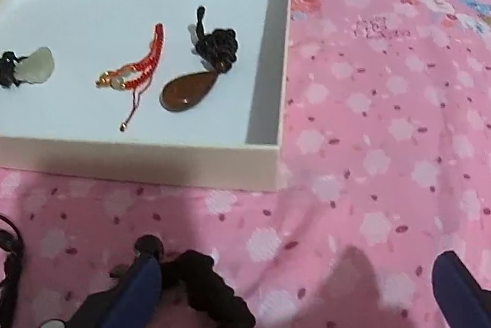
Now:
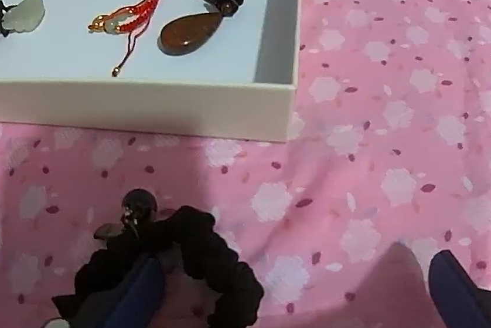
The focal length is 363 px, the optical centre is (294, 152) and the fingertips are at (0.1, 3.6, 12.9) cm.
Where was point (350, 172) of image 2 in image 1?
[331, 217]
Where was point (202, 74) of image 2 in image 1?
[200, 132]
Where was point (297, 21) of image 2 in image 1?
[283, 83]
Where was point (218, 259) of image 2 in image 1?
[216, 294]
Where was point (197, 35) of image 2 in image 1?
[195, 93]
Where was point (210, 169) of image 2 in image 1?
[209, 216]
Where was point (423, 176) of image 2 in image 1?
[397, 218]
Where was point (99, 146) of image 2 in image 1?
[110, 196]
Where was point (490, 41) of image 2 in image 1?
[466, 85]
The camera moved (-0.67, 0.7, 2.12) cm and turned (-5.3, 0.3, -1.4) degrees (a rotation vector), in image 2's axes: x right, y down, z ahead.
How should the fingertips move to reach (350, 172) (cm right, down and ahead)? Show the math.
In image 1: (331, 217)
Lens distortion: small
Without the rotation = (331, 217) rotated by (5.3, -0.3, 1.4) degrees = (327, 184)
Parallax in x = 327 - 350 = -23 px
Pixels from centre = 327 - 294 = 33 px
Depth = (focal length · move right - pixels from centre · move ahead) / parallax = (363 · (-0.67) - 33 · 2.12) / (-23) = (-243.21 - 69.96) / (-23) = -313.17 / (-23) = 13.6 cm
Right of the camera = (x - centre x) · depth / focal length = (350 - 294) · 13.6 / 363 = 2.1 cm
Down from the camera = (y - centre y) · depth / focal length = (172 - 152) · 13.6 / 363 = 0.7 cm
Offset = (right, down, depth) - fingertips = (2.1, 0.7, 13.6) - (0.1, 3.6, 12.9) = (2.0, -2.9, 0.7) cm
Would the fingertips close on that exact spot? no
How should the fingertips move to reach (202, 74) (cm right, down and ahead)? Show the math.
In image 1: (200, 132)
Lens distortion: too large to triangulate
Estimated depth ≈ 17.0 cm
Right of the camera ≈ -4.5 cm
Down from the camera ≈ -3.8 cm
Offset = (right, down, depth) - fingertips = (-4.5, -3.8, 17.0) - (0.1, 3.6, 12.9) = (-4.6, -7.4, 4.1) cm
Would the fingertips close on that exact spot? no
